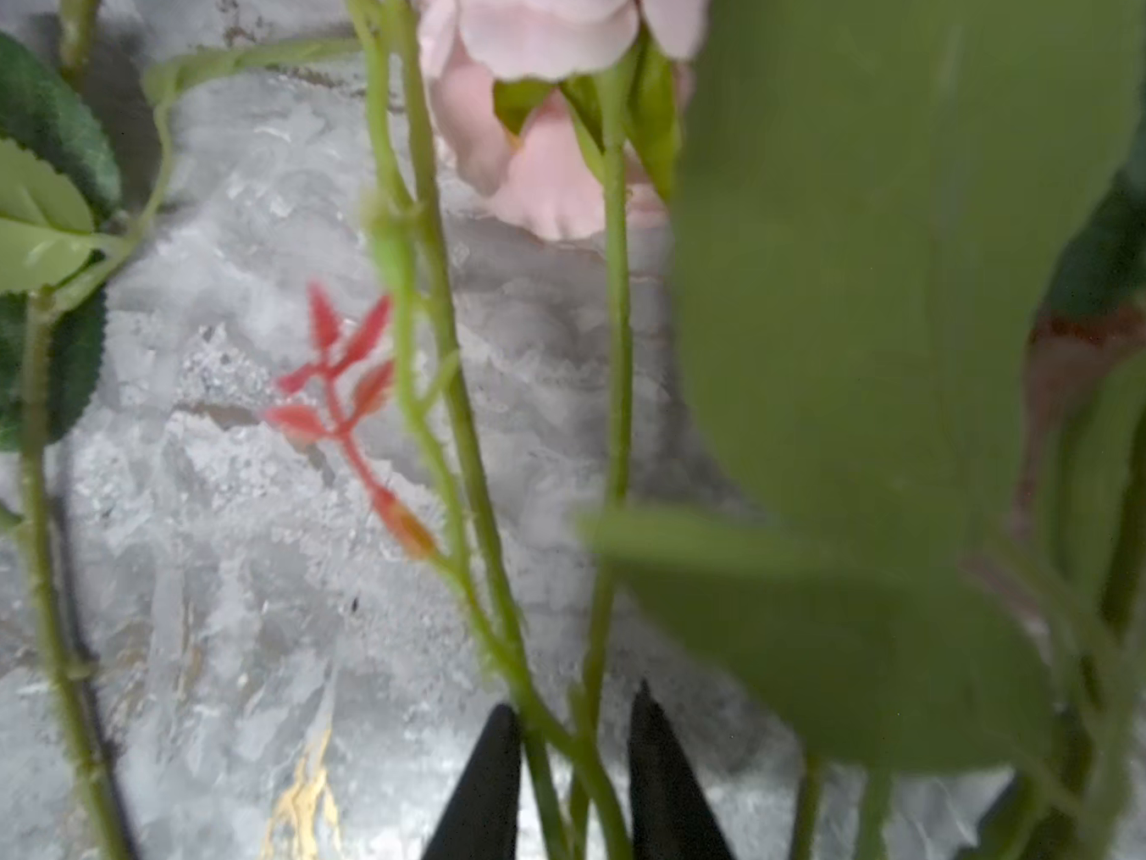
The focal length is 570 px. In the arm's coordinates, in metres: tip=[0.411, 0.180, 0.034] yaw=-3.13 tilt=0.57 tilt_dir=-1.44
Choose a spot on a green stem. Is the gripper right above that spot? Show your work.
Green stem: at (64, 663)
Going straight down, the gripper lands at: (577, 682)
Gap right in the image ≈ -0.112 m
Gap up in the image ≈ 0.002 m
Image right, in the arm's axes = (cos(yaw), sin(yaw)) = (cos(-3.13), sin(-3.13)) = (-1.000, -0.012)
Image up, in the arm's axes = (-sin(yaw), cos(yaw)) = (0.012, -1.000)
Move = gap right × image right + gap up × image up = -0.112 × (-1.000, -0.012) + 0.002 × (0.012, -1.000) = (0.112, -0.001) m
New position = tip + move = (0.411, 0.180) + (0.112, -0.001) = (0.523, 0.179) m
Distance to move = √(0.112² + (-0.001)²) = 0.112 m
Lined up (within 0.02 m)? 0.112 ≥ 0.02, so no
